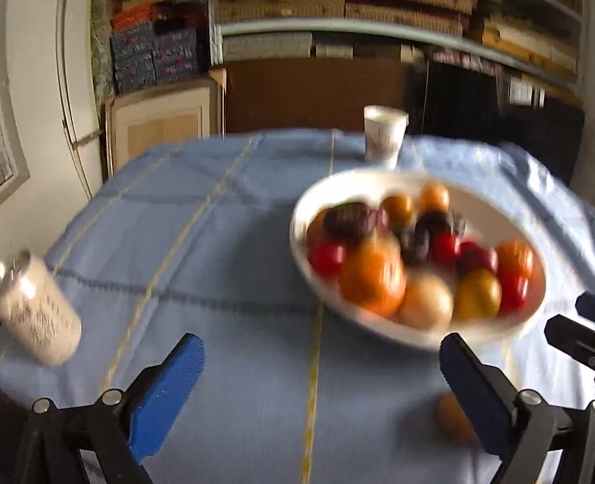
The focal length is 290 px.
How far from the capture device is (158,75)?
1166 mm

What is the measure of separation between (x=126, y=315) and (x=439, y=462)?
10.65 inches

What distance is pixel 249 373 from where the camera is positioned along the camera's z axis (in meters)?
0.185

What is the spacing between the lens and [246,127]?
1215 millimetres

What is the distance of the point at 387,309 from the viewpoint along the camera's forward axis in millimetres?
180

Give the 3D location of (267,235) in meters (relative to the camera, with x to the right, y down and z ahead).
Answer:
(-0.032, -0.007, 0.308)

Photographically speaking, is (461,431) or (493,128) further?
(493,128)

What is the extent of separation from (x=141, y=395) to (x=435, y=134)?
4.316 ft

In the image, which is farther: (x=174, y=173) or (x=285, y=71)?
(x=285, y=71)

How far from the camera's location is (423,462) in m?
0.126

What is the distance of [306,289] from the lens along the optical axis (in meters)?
0.246

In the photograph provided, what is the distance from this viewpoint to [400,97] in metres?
1.093

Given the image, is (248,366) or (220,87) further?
(220,87)

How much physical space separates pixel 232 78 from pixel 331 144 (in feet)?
2.882

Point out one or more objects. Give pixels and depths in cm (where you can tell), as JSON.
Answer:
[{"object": "tablecloth", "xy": [231, 238], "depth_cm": 30.5}, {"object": "white bowl", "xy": [528, 318], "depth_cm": 16.3}, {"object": "white can", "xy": [36, 309]}, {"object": "white paper cup", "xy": [384, 137], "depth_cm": 41.4}]

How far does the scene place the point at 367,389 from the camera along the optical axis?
0.564ft

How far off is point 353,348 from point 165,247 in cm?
22.1

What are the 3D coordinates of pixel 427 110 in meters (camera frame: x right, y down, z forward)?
(0.534, -0.565, 1.043)
